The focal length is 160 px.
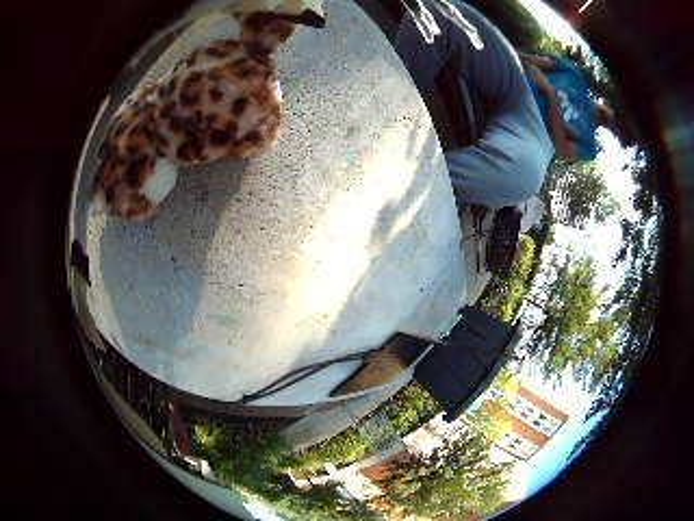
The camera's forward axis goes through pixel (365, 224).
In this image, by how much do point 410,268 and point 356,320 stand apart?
0.403 feet

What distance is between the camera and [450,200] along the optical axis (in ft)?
0.916

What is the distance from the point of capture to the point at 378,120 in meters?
0.147

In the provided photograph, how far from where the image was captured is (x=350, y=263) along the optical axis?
189mm

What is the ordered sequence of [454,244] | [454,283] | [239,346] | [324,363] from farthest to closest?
[454,283] → [454,244] → [324,363] → [239,346]

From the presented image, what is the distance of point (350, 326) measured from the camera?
0.231 metres

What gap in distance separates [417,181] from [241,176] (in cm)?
20.2

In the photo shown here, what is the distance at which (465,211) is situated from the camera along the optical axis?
134.1cm

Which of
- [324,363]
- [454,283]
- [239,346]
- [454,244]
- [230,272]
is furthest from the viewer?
[454,283]

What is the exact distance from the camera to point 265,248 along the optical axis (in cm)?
12.9

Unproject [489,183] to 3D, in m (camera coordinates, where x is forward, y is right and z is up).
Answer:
(0.272, 0.262, 0.117)

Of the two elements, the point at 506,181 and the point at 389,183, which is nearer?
the point at 389,183

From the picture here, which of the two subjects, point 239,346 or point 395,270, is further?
point 395,270

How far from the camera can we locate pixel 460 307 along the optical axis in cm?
67.1

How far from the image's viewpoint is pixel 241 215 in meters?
0.109

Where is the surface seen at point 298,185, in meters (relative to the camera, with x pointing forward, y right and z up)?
(0.127, -0.054, 0.046)

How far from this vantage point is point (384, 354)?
32.0cm

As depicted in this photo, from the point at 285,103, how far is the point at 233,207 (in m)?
0.091

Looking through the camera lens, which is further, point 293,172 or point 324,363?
point 324,363

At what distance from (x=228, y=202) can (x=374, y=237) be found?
0.153m

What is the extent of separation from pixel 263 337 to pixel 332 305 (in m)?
0.095

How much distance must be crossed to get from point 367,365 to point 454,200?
1.288 feet

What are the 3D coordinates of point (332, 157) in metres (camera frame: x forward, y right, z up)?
(0.136, -0.027, 0.075)
